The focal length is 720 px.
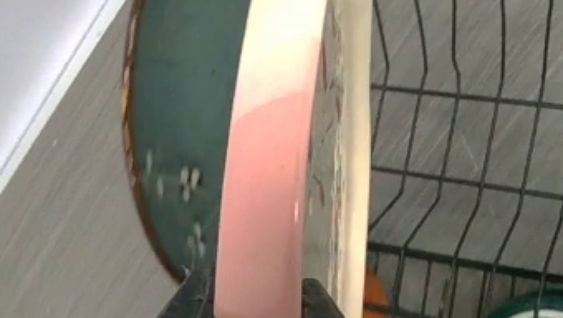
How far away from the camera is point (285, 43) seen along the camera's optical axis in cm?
12.4

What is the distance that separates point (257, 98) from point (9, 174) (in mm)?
581

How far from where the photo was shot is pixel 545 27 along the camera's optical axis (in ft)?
1.584

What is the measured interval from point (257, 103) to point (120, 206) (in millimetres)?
494

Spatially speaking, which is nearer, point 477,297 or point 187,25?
point 187,25

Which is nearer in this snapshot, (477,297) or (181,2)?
(181,2)

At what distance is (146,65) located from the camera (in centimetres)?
27.6

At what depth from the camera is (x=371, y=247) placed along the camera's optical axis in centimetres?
47.9

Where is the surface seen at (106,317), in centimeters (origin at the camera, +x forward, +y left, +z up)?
(58.1, 14.5, -13.1)

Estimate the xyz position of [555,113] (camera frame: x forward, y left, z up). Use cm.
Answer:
(47.0, -17.8, 2.9)

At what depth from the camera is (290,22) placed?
0.126 meters

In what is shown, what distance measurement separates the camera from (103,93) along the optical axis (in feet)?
2.031

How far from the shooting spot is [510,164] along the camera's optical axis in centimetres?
47.5

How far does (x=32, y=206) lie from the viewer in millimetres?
630

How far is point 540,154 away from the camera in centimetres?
46.9

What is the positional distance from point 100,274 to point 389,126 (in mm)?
270

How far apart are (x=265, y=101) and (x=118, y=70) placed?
0.518 meters

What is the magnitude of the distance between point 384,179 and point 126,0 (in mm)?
281

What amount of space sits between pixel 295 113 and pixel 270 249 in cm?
2.3

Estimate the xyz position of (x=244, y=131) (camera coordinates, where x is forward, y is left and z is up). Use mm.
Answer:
(120, 6, 4)
